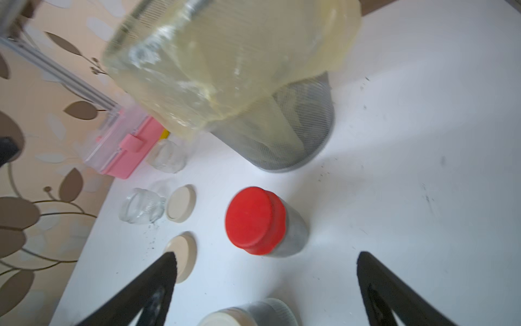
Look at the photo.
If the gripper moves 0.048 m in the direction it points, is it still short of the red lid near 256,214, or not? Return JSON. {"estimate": true}
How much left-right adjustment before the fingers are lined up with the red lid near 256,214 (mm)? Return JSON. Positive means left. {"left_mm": 11}
